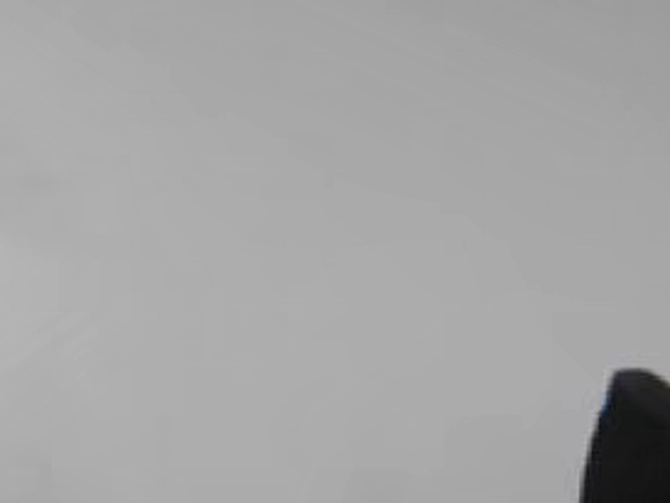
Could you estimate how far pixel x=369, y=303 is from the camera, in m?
0.355 m.

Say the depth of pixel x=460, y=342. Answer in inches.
13.9 in.

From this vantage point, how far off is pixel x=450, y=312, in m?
0.355 m.

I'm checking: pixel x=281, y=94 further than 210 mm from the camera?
Yes.

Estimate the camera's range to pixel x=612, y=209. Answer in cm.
36.4 cm.

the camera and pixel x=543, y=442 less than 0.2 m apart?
No.

